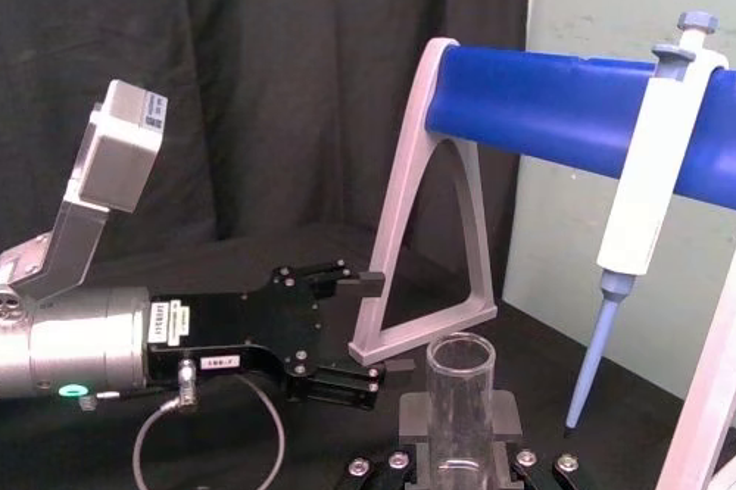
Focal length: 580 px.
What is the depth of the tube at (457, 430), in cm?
13.8
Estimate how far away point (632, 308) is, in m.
0.895
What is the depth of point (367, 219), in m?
0.906
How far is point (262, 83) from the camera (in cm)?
75.7
